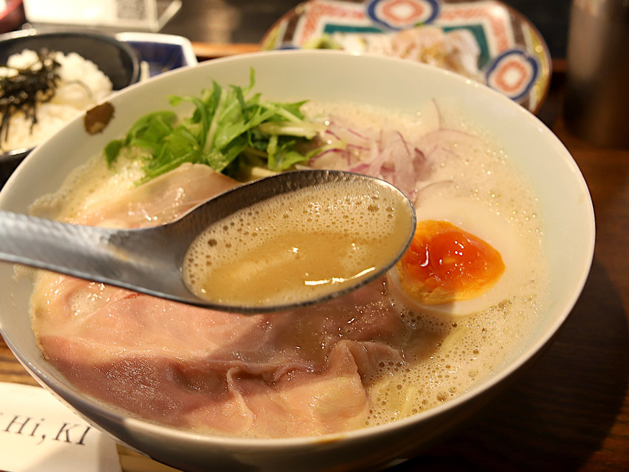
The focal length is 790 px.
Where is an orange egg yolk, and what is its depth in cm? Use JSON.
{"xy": [447, 264], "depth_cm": 26.4}
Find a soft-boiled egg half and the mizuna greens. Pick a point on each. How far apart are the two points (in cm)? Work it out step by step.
Soft-boiled egg half: pixel (458, 258), depth ~ 26.4 cm
Mizuna greens: pixel (221, 134), depth ~ 31.1 cm
Difference in the image plane ~ 9.8 cm
Depth difference = 31.1 - 26.4 = 4.7 cm
Distance = sqrt(difference in the image plane**2 + depth difference**2) = sqrt(9.8**2 + 4.7**2) = 10.9 cm
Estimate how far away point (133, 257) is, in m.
0.225
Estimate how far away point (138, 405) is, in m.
0.225
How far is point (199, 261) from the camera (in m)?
0.243
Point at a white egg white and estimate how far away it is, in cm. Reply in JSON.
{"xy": [487, 233], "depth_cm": 27.6}
